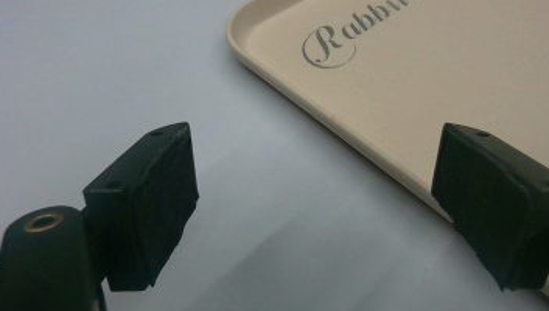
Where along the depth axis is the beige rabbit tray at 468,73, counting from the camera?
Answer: Approx. 16.6cm.
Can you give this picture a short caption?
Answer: Gripper open beside a beige tray
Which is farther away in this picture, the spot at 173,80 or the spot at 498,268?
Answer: The spot at 173,80.
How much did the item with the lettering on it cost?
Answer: I can't tell its price from the photo.
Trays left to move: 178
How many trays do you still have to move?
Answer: 178 trays
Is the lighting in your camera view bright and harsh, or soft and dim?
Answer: Soft and rather dim
